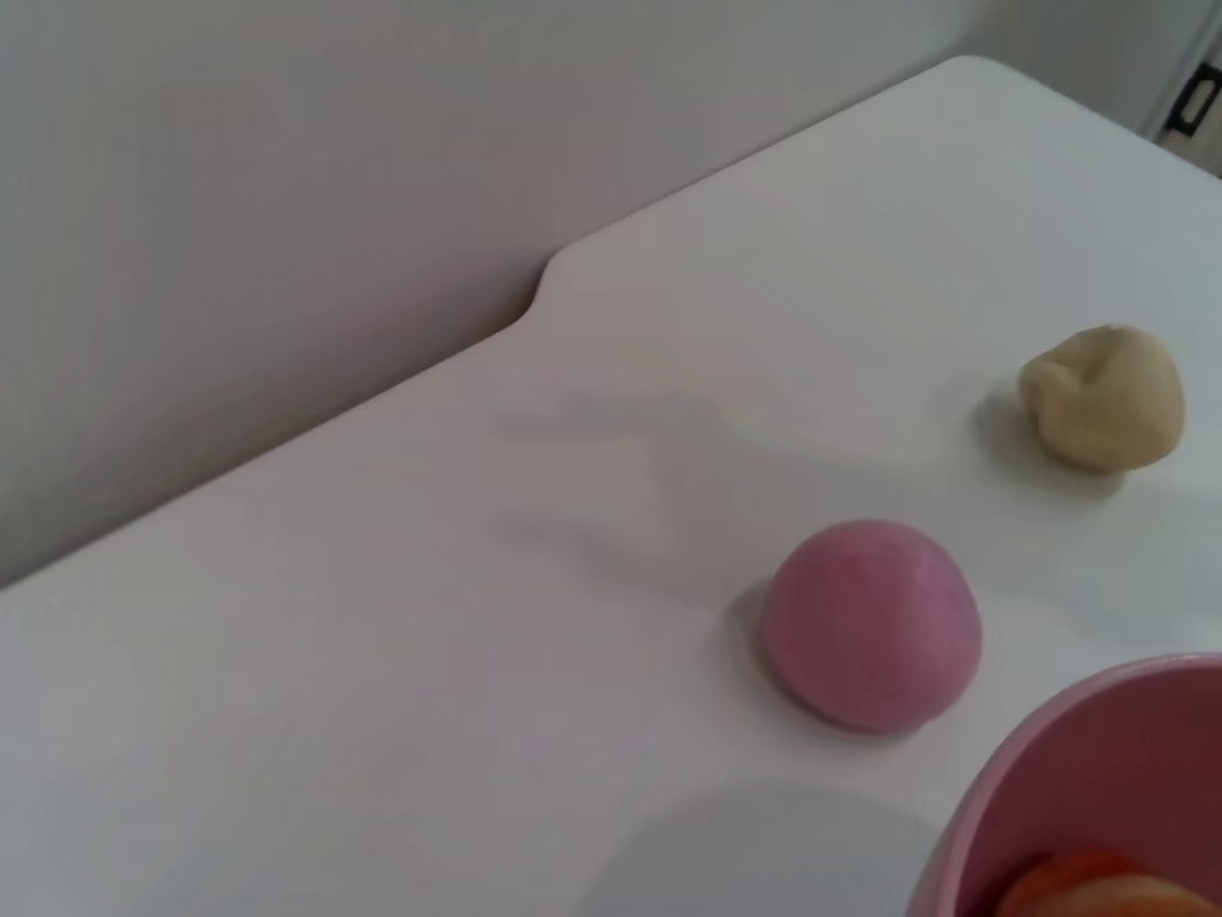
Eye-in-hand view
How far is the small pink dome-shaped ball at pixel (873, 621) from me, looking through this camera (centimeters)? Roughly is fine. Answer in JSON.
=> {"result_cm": 33}
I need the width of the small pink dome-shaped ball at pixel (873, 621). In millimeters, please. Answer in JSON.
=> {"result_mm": 62}
